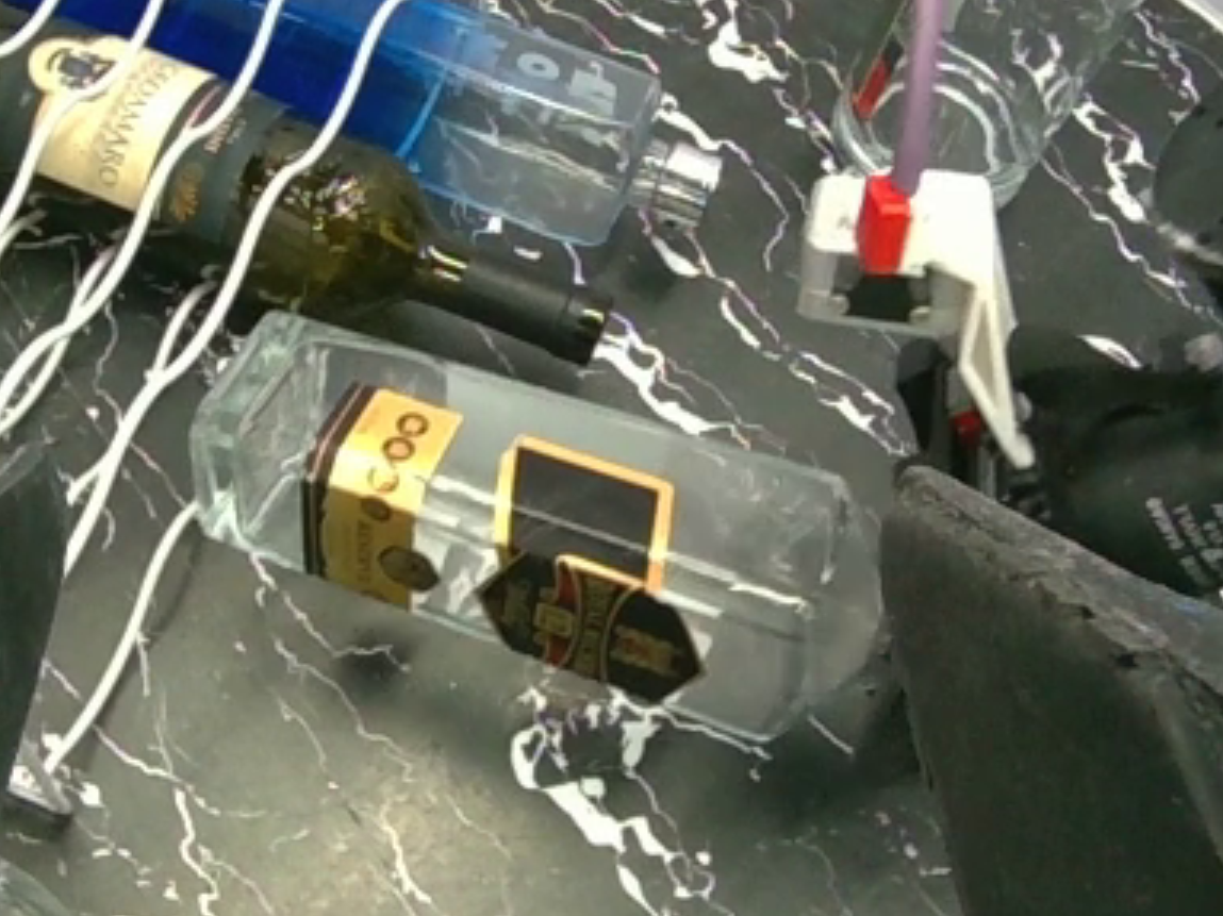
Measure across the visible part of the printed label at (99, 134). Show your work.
Actual size ~ 5.6 cm
Endpoints: (76, 190), (133, 55)
Size in pixels = sqrt((133 - 76)**2 + (190 - 55)**2) = 147 px
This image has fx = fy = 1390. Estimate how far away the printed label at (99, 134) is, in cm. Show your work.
Depth = focal length * actual size / size in pixels = 1390 * 5.6 / 147 = 53.0 cm
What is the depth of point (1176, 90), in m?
0.69
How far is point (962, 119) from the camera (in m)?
0.61
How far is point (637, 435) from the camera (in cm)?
40.4
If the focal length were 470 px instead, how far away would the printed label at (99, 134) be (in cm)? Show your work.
Depth = focal length * actual size / size in pixels = 470 * 5.6 / 147 = 17.9 cm
